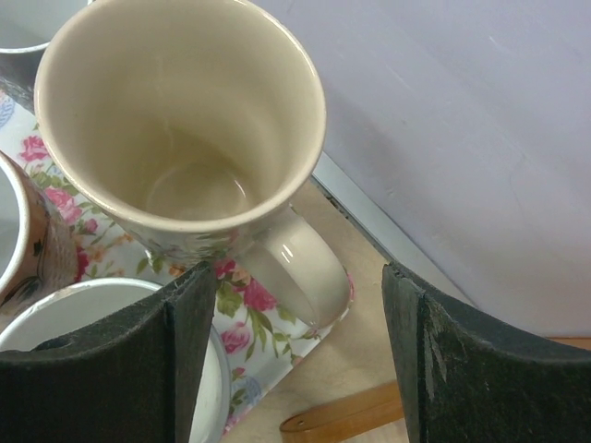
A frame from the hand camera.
27 centimetres — is the spot at column 235, row 28 closer than that to the camera? True or false?
Answer: true
How far does the camera sit from the spot at column 45, row 262?
Answer: ~16.1 centimetres
Estimate the extra distance from the camera to the spot at column 436, row 117 compared with the spot at column 126, row 375.
Answer: ~14.3 centimetres
What's the depth to the spot at column 336, row 101?
Answer: ~26.9 centimetres
Next, the distance between the spot at column 436, row 117 and the spot at column 235, row 28.
Answer: ~12.2 centimetres
What is the depth value of the spot at column 20, row 99?
Answer: ~21.6 centimetres
